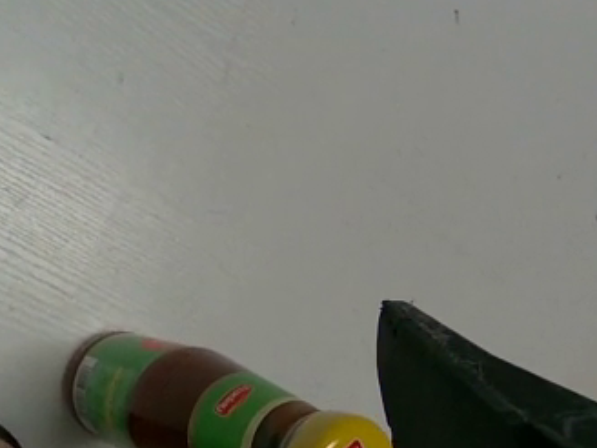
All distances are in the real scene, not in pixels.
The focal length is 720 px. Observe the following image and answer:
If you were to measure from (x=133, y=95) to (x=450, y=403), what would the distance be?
0.968 ft

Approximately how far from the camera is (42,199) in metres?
0.336

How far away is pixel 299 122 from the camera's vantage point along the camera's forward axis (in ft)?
1.408

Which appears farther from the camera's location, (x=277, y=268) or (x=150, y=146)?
(x=277, y=268)

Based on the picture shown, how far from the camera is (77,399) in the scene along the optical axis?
1.051ft

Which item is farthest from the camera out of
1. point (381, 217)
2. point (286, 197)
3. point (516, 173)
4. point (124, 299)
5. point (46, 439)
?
point (516, 173)

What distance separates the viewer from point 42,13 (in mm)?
341

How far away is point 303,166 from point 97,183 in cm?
12.9

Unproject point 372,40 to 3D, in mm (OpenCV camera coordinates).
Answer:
(46, -116, 466)

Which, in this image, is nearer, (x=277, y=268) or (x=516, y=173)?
(x=277, y=268)

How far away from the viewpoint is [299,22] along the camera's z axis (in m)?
0.433

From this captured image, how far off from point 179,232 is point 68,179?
6.6cm

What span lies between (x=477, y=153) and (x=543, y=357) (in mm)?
159

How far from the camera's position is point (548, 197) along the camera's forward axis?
1.839 feet

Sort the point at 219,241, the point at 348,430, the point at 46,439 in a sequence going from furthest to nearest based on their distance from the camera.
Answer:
the point at 219,241
the point at 46,439
the point at 348,430

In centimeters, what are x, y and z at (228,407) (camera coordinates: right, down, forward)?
(-2.3, 6.0, 23.3)

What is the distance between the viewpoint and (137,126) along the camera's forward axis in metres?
0.368

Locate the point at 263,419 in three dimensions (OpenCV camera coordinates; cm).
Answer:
(-1.1, 6.0, 22.0)

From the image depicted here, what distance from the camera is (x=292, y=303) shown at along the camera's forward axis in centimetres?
42.0

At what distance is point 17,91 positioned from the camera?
1.089ft

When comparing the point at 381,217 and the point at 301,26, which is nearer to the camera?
the point at 301,26

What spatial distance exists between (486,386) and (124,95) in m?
0.302

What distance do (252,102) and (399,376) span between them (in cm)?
29.5
